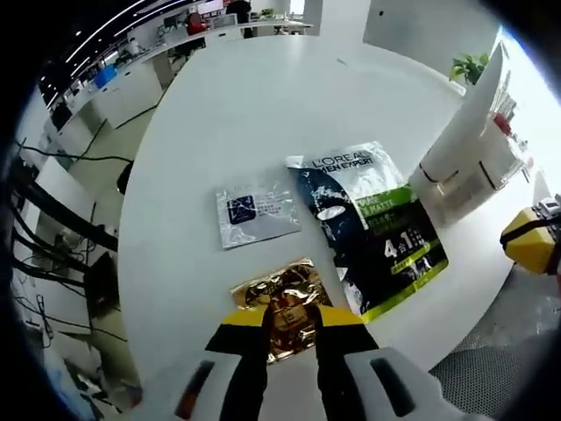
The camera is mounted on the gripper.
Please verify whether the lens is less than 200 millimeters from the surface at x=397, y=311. Yes
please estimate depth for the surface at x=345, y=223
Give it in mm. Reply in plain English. Maybe 145 millimeters.
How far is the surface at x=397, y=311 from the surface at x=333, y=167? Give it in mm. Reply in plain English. 142 millimeters
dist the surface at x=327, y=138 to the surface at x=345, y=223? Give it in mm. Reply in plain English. Around 106 millimeters, point to point.
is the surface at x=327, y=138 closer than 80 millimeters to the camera No
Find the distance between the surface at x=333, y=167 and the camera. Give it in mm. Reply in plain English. Estimated at 168 millimeters.
